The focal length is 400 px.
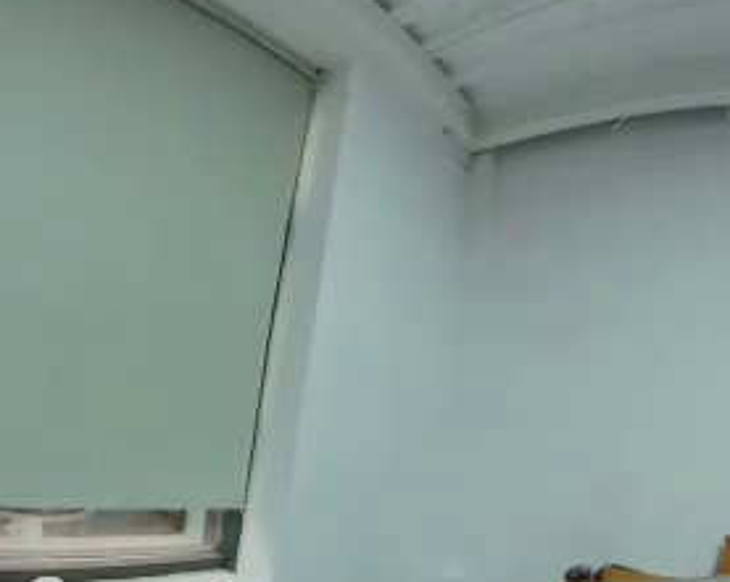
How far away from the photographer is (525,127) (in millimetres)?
2238

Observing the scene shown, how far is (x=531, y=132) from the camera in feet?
7.42

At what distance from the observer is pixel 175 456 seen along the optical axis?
3.600 ft

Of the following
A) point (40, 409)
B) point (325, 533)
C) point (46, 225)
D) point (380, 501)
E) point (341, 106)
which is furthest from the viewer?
point (341, 106)

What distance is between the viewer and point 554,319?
192.7 centimetres

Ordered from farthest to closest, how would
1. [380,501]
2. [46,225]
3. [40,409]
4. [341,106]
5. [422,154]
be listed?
1. [422,154]
2. [341,106]
3. [380,501]
4. [46,225]
5. [40,409]

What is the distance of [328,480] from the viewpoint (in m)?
1.32

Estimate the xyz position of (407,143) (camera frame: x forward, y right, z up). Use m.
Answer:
(2.010, 0.207, 0.711)

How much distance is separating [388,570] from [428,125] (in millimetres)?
2240

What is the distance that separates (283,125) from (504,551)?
213.6cm

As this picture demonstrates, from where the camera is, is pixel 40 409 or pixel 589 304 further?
pixel 589 304

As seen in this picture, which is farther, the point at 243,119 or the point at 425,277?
the point at 425,277

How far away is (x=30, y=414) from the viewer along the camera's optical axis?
0.81m

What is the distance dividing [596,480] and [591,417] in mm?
280

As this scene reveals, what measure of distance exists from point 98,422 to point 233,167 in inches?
39.81

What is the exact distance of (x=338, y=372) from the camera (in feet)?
4.70

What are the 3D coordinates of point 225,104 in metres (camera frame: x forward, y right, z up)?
(1.488, -0.494, 0.732)

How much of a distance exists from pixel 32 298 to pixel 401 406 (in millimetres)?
1435

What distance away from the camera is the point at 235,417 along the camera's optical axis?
1297mm

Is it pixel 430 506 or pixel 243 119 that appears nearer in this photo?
pixel 243 119

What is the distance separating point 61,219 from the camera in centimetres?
98.4

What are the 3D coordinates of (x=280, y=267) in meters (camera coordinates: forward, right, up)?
(1.567, -0.322, 0.099)

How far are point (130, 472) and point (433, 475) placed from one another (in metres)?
1.43
